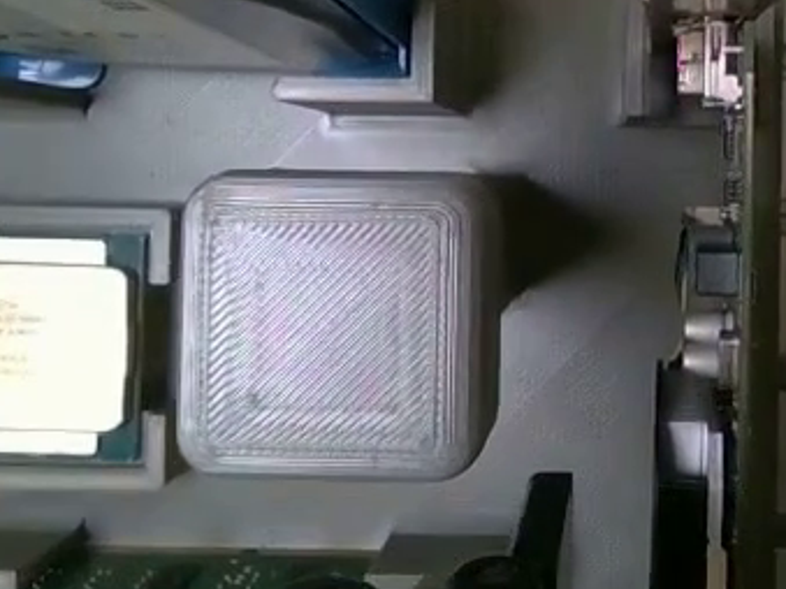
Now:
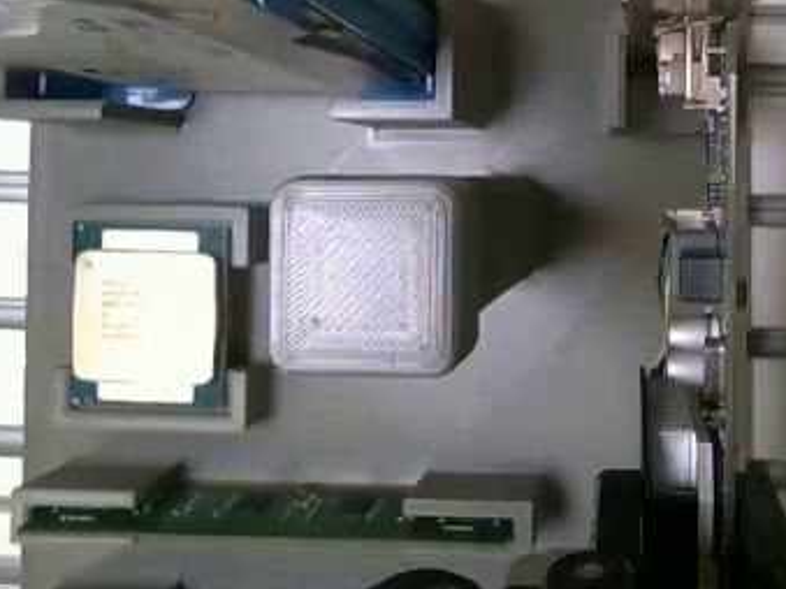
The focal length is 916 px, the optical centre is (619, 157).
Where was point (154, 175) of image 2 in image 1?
[48, 175]
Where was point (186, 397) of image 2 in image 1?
[87, 447]
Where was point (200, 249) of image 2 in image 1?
[108, 261]
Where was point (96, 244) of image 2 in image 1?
out of view
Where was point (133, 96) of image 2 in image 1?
[26, 70]
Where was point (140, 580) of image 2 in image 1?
out of view
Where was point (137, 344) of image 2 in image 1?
[24, 382]
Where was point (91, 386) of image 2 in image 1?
out of view
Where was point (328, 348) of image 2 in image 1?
[255, 431]
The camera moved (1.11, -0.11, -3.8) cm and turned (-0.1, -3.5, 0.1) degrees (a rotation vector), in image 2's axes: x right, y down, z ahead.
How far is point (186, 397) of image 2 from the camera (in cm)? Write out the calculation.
Same point in image 1: (87, 447)
Lens distortion: small
Corrected for the turn = (87, 447) rotated by (0.1, 3.5, -0.1) degrees = (160, 437)
Parallax in y = 437 - 397 = 40 px
Pixels from centre = 437 - 157 = 280 px
Depth = (focal length · move down - pixels from centre · move ahead) / parallax = (916 · (-0.11) - 280 · (-3.8)) / 40 = (-100.76 - (-1064)) / 40 = 963.24 / 40 = 24.1 cm
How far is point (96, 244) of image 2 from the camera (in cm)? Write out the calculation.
Same point in image 1: out of view, so can't triangulate
Depth by eye ≈ 25.2 cm
